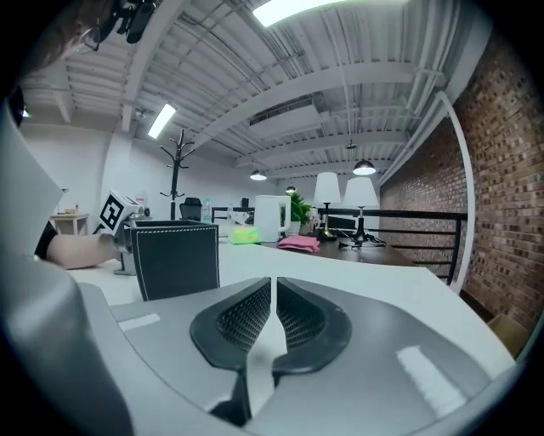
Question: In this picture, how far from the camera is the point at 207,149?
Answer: Roughly 3683 millimeters.

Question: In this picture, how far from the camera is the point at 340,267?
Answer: Roughly 316 millimeters.

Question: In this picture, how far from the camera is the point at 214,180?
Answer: Roughly 3974 millimeters.

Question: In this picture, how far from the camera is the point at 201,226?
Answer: Roughly 133 millimeters.

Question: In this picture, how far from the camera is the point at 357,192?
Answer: Roughly 671 millimeters.

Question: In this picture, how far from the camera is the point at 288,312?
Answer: Roughly 86 millimeters.

